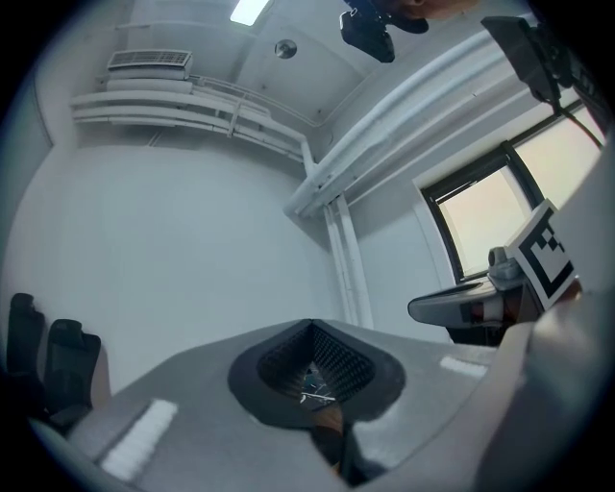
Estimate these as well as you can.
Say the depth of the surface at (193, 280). 829 mm.
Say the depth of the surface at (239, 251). 1097 mm.
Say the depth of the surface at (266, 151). 1671 mm.
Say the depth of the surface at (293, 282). 1289 mm.
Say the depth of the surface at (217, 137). 1290 mm.
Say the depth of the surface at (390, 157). 980 mm.
